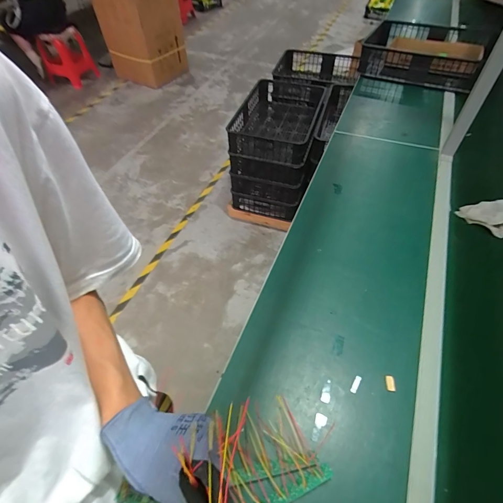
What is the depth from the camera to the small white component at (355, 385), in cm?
66.1
